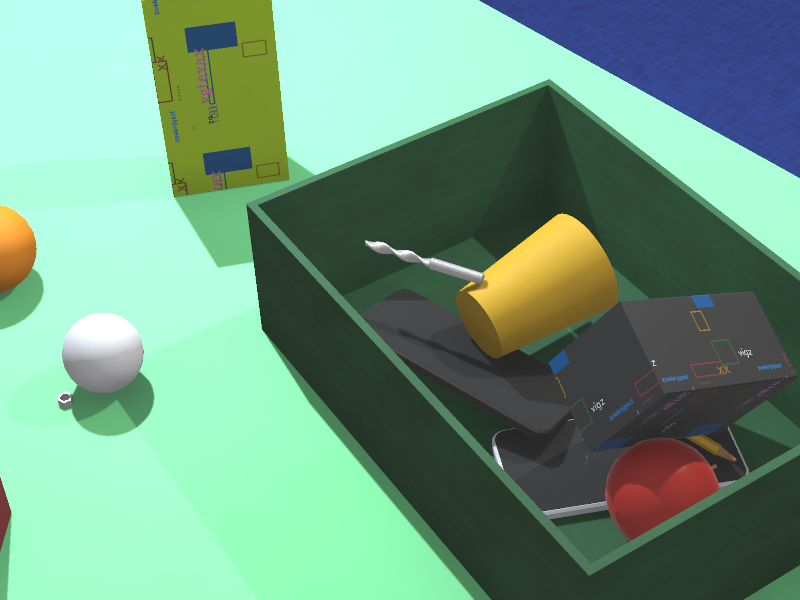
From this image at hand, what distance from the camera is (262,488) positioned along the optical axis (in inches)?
39.78

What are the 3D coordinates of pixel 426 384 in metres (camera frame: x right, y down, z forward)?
(0.019, 0.060, 1.073)

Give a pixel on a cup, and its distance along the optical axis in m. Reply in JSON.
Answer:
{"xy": [539, 288], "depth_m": 1.024}

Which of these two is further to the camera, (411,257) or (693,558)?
(411,257)

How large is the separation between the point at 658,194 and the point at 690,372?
0.20 m

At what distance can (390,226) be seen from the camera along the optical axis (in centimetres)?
112.8

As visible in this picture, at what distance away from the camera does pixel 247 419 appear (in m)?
1.06

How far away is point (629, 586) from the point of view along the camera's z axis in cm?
83.7

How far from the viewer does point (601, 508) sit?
981 millimetres

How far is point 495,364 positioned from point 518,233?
0.566 feet

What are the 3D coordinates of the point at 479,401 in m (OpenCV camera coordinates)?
(0.053, 0.068, 1.013)

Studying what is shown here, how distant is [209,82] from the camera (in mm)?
1174

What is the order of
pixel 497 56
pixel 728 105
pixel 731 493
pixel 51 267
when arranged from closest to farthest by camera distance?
pixel 731 493 < pixel 51 267 < pixel 497 56 < pixel 728 105

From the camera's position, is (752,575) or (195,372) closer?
(752,575)

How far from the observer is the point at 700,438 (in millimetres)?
1005

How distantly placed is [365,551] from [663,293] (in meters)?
0.31

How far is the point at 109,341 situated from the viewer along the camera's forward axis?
1044 millimetres

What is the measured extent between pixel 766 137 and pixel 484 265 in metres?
1.63

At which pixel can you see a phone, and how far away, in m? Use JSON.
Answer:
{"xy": [468, 366], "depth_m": 1.040}
